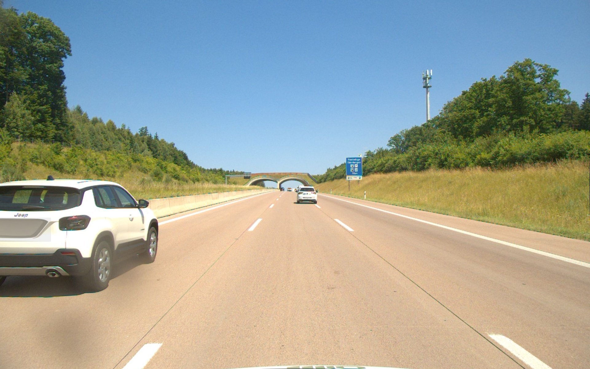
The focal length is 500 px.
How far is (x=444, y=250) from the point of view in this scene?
11.9 m

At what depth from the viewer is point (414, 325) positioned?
553 cm

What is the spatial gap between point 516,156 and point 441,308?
40.2 metres

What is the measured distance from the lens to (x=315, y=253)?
1112 centimetres

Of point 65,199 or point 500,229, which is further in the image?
point 500,229

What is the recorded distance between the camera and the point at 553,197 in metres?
24.9

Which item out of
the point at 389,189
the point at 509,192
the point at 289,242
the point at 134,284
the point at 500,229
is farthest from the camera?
the point at 389,189

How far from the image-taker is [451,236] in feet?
50.3

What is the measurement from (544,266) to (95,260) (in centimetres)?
813

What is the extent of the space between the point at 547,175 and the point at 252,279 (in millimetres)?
27445

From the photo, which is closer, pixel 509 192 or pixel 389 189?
pixel 509 192

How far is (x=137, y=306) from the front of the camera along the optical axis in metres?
6.26

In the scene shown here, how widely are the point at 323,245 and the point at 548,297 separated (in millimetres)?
6408

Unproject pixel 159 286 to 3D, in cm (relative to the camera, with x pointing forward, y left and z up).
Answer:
(750, 212, -151)

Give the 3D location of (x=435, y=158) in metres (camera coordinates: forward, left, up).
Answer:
(69.32, -18.96, 3.02)

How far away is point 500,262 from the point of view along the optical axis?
33.1 feet

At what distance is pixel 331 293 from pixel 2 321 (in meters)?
4.07

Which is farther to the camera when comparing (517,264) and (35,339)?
(517,264)

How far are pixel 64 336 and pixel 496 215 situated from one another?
25.2 m

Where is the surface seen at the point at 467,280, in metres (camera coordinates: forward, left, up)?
(8.20, -2.77, -1.57)

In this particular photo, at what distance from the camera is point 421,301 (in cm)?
661

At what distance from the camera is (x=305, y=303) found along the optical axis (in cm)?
648

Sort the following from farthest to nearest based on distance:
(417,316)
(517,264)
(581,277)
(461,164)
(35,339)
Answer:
(461,164), (517,264), (581,277), (417,316), (35,339)
